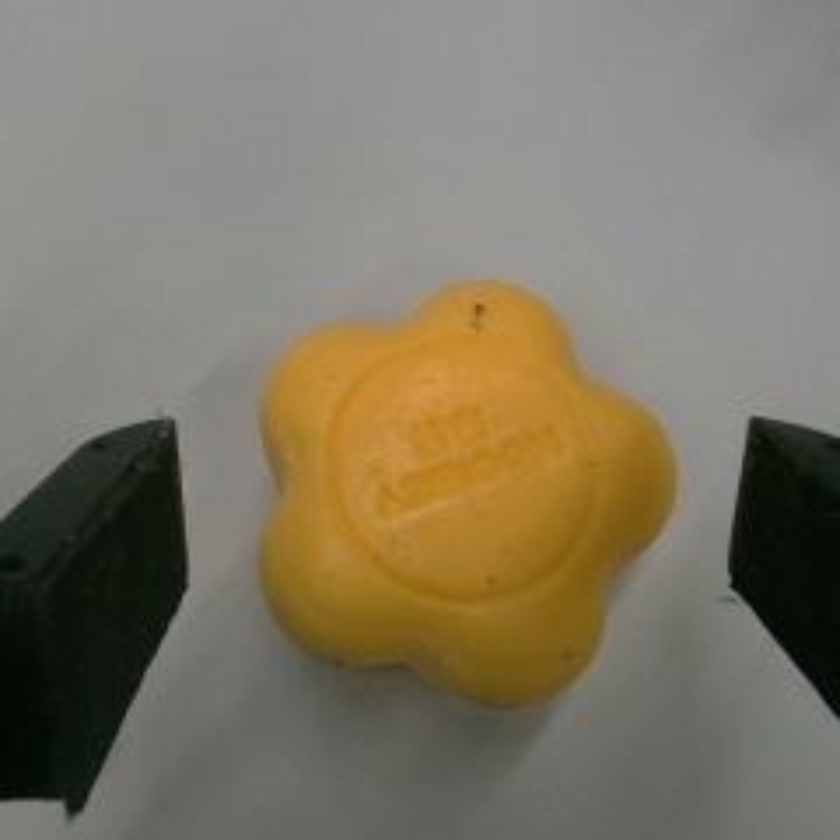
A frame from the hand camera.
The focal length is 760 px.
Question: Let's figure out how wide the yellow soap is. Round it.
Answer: 6 centimeters

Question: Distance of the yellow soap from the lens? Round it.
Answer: 10 centimeters

